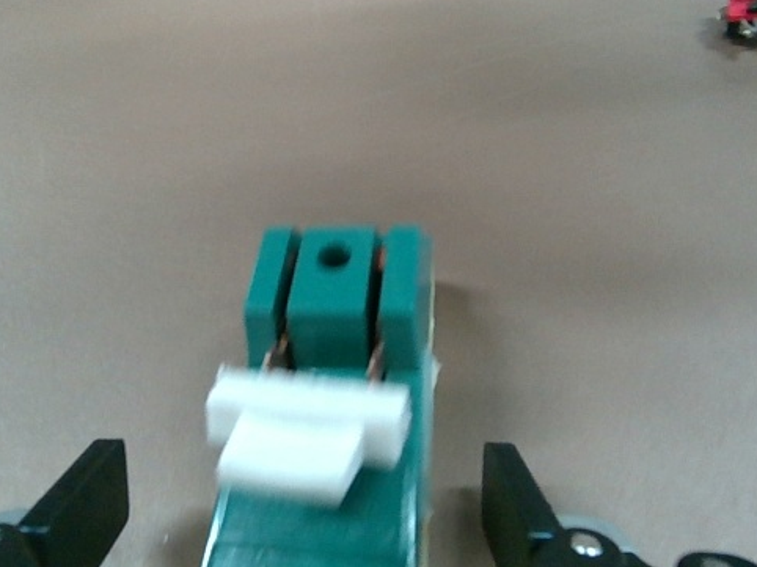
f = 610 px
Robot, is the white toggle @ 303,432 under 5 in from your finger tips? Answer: yes
